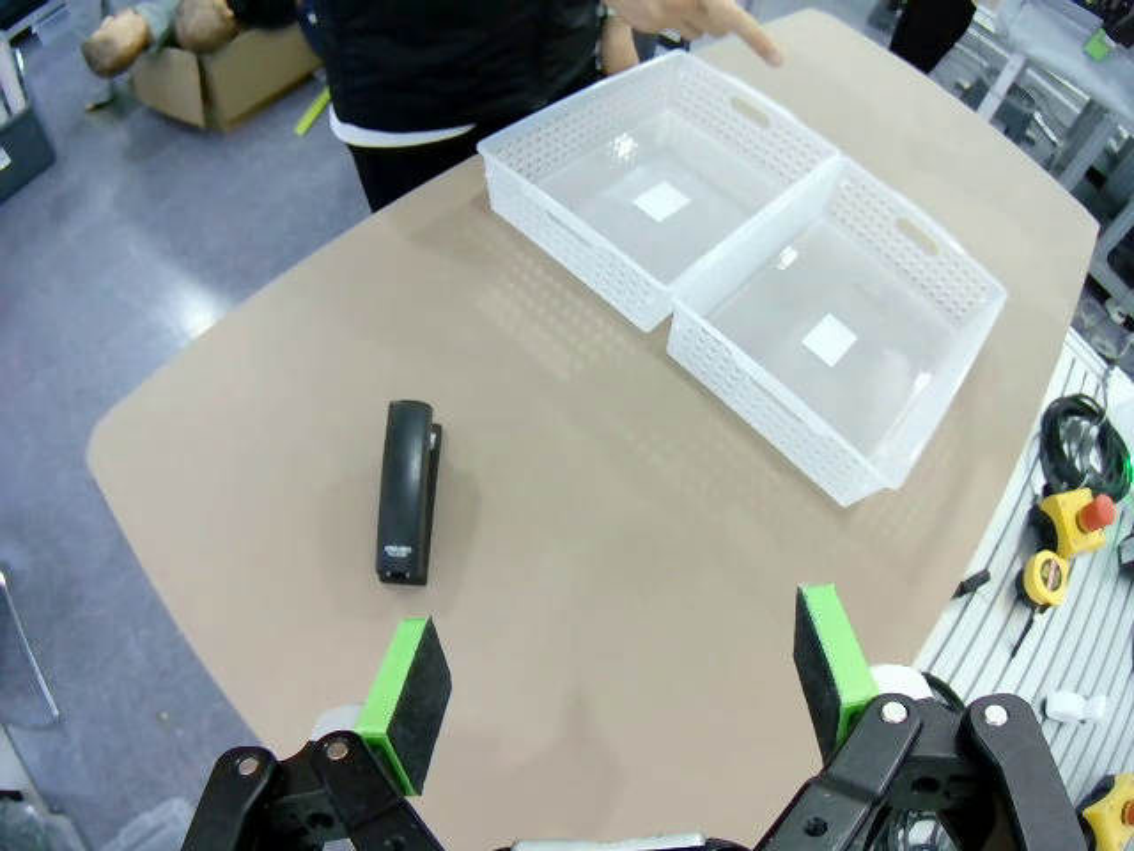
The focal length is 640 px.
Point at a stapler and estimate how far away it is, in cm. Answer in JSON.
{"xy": [410, 491], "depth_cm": 39.8}
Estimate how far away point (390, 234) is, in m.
0.546
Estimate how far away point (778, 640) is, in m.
0.427
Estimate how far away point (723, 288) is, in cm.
52.8
